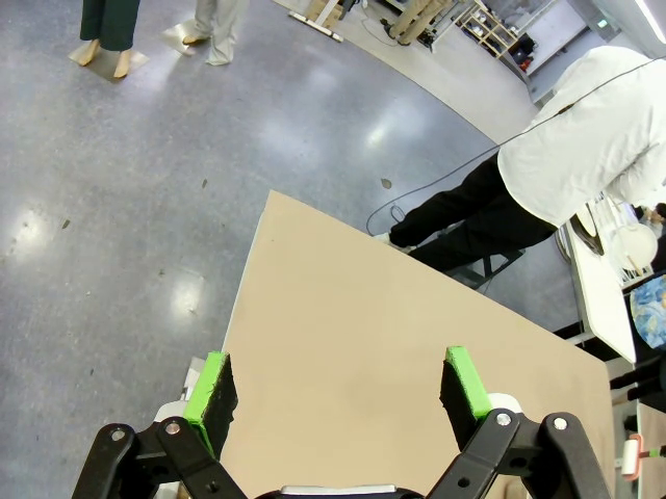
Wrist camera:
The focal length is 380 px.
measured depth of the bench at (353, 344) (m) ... 0.498
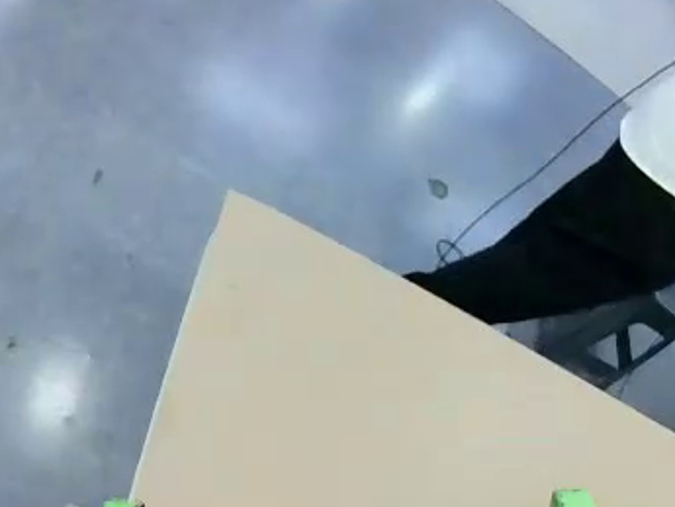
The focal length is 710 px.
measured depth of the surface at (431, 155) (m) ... 2.238
